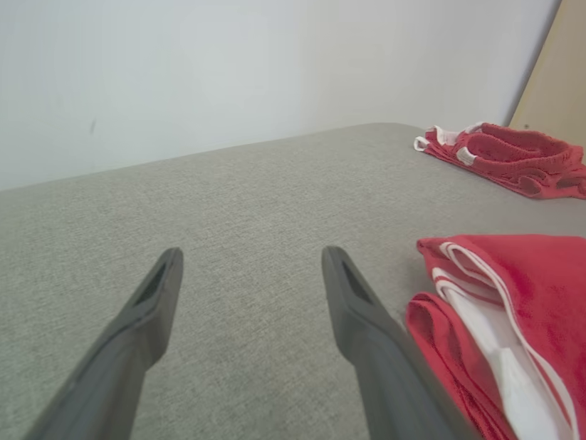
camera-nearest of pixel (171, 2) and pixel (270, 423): pixel (270, 423)
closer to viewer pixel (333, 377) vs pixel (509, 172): pixel (333, 377)
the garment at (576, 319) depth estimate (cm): 18.5
